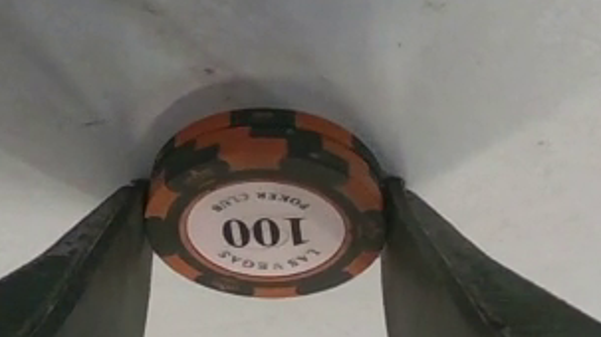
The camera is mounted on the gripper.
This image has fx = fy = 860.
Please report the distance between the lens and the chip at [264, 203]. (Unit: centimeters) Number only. 13.3
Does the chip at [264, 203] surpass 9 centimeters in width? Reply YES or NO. NO
